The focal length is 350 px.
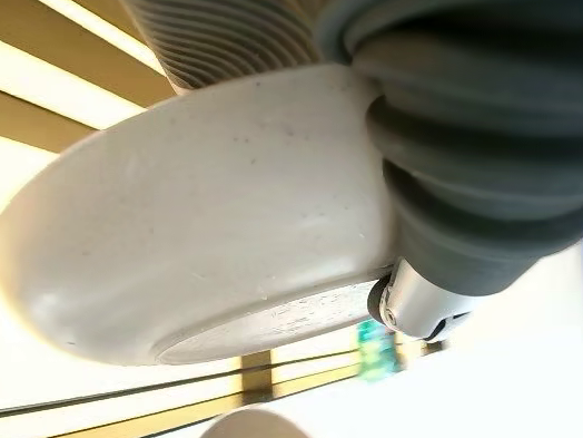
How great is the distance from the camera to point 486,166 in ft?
0.210

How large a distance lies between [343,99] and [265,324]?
0.308 feet

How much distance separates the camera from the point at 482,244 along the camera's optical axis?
0.070 meters

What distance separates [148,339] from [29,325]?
3.7 cm

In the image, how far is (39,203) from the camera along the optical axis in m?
0.091

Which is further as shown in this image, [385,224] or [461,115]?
[385,224]

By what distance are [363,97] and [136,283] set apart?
0.251ft

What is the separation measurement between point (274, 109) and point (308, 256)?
0.037m

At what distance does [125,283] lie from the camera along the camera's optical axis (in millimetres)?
95

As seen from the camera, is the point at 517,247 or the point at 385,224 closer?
the point at 517,247

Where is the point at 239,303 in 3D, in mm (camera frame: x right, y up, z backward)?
(-15, -25, -100)

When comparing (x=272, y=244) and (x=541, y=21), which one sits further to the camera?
(x=272, y=244)

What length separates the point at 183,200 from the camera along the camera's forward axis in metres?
0.091

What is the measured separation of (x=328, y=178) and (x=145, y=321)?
66mm

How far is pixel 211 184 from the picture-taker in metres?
0.090

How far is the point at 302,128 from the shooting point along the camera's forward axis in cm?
8.3

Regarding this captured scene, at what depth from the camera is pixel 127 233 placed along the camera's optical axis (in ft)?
0.296

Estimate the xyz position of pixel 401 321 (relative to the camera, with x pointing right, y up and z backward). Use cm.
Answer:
(3.9, -3.6, -11.9)

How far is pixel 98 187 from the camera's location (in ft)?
0.291

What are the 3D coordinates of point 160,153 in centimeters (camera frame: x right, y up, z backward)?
(-3.1, 1.5, -8.7)

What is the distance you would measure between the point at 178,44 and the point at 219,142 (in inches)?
1.13
